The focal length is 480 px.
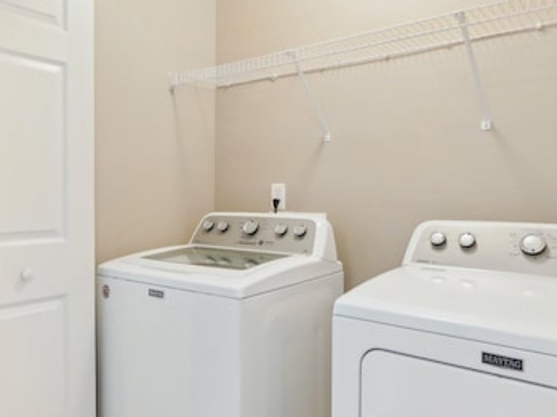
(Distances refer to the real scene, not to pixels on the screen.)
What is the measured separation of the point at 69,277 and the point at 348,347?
982 mm

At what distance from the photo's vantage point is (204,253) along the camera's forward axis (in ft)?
6.47

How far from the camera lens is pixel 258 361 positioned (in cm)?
145

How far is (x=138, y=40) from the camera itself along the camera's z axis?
2.02 metres

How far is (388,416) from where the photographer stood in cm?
113

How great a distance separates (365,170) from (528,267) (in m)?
0.72

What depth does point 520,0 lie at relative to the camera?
1.67m

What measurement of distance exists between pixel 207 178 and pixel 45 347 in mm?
1158

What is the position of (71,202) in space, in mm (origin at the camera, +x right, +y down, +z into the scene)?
(-718, -22, 1583)

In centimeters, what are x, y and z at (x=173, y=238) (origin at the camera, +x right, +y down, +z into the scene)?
(-50, 14, 221)

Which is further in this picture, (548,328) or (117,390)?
(117,390)

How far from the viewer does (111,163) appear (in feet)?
6.24

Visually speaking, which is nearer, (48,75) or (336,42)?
(48,75)

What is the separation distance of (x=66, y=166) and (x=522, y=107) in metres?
1.56

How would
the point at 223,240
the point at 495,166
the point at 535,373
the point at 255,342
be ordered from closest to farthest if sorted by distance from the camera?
the point at 535,373 < the point at 255,342 < the point at 495,166 < the point at 223,240

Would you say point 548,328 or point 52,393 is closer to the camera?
point 548,328

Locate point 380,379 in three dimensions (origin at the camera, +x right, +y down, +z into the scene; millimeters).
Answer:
(227, 393, 1135)

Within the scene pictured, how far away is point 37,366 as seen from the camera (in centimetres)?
151

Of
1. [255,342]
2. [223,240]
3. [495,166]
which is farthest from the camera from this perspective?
[223,240]

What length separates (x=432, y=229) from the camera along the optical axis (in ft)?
5.64

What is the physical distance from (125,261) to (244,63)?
3.41 feet

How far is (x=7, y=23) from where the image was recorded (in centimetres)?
139

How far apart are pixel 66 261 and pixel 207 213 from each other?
3.04ft
